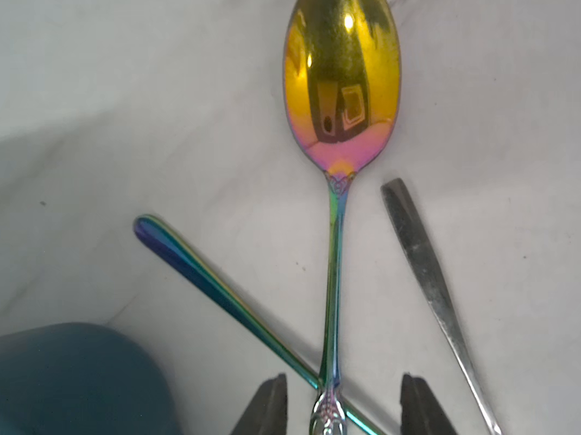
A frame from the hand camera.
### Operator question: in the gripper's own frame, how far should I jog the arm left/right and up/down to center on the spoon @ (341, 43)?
left by 2 millimeters, up by 75 millimeters

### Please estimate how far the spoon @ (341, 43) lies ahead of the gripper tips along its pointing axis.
roughly 62 millimeters

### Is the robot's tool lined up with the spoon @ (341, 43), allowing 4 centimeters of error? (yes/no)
no

